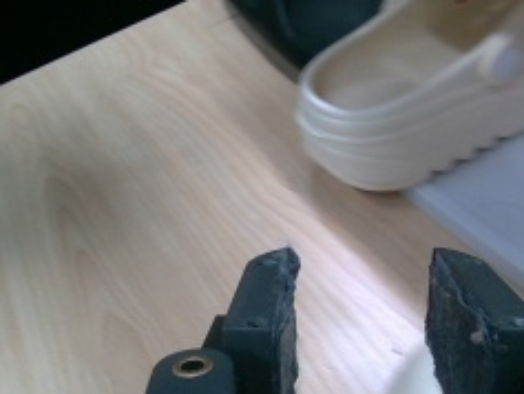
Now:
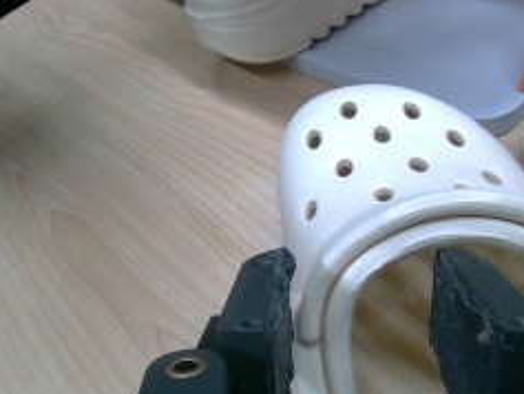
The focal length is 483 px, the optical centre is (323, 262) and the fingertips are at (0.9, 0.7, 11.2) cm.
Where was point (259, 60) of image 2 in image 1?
[370, 188]
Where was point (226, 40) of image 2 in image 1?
[337, 162]
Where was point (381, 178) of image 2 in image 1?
out of view
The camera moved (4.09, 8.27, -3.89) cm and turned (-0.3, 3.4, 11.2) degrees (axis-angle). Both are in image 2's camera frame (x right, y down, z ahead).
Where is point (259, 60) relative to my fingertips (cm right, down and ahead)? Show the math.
Match in image 1: (370, 188)
Lens distortion: small
Without the rotation = (370, 188) rotated by (0.3, -3.4, -11.2) degrees = (326, 181)
Shift in y = 181 - 60 = 121 px
Pixels from centre = 181 - 262 = -81 px
Depth = (focal length * move down - pixels from centre * move ahead) / shift = (483 * 8.27 - (-81) * (-3.89)) / 121 = (3994.41 - 315.09) / 121 = 3679.32 / 121 = 30.4 cm
Right of the camera = (x - centre x) * depth / focal length = (259 - 323) * 30.4 / 483 = -4.0 cm
Down from the camera = (y - centre y) * depth / focal length = (60 - 262) * 30.4 / 483 = -12.7 cm
From the fingertips = (right, down, depth) - fingertips = (-4.0, -12.7, 30.4) - (0.9, 0.7, 11.2) = (-4.9, -13.4, 19.2) cm
Is that point where the fingertips would close? no
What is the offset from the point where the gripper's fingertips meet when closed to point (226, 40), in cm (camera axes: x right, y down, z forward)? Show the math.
Match in image 1: (337, 162)
Lens distortion: small
Without the rotation = (337, 162) rotated by (0.3, -3.4, -11.2) degrees = (289, 161)
Shift in y = 161 - 40 = 121 px
Pixels from centre = 161 - 262 = -101 px
Depth = (focal length * move down - pixels from centre * move ahead) / shift = (483 * 8.27 - (-101) * (-3.89)) / 121 = (3994.41 - 392.89) / 121 = 3601.52 / 121 = 29.8 cm
Right of the camera ≈ -6.1 cm
Down from the camera ≈ -13.8 cm
From the fingertips = (right, down, depth) - fingertips = (-6.1, -13.8, 29.8) - (0.9, 0.7, 11.2) = (-7.0, -14.5, 18.6) cm
Is that point where the fingertips would close? no
